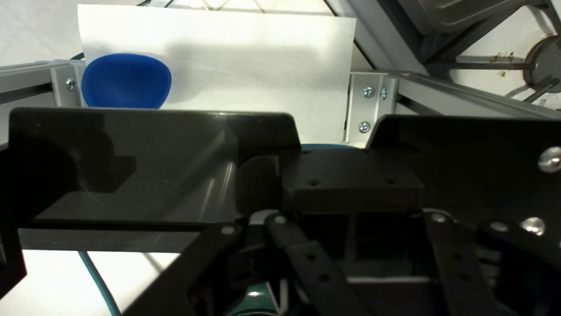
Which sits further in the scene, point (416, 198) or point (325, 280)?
point (416, 198)

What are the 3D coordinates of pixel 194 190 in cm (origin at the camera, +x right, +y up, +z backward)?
(-4.5, -1.7, -18.0)

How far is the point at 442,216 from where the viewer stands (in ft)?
0.418

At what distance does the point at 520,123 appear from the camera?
0.171 m

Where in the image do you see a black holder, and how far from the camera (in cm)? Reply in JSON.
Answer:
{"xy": [353, 182], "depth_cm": 13.8}

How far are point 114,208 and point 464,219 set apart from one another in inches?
7.38

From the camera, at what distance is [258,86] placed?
385 mm

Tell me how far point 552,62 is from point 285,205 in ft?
1.526

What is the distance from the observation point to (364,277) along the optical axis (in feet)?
0.324

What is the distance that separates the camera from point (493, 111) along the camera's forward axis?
0.200m

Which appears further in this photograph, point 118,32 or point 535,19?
point 535,19

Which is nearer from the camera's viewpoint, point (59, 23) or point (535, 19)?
point (535, 19)

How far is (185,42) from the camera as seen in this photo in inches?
14.45

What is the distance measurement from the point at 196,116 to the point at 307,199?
2.76 inches

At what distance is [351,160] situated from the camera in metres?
0.156

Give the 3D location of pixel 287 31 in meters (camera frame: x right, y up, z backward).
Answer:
(0.007, 0.133, -0.364)

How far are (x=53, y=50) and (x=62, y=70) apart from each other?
1.243m

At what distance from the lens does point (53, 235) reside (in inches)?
7.19

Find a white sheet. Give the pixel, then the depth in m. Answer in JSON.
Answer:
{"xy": [265, 67], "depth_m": 0.378}
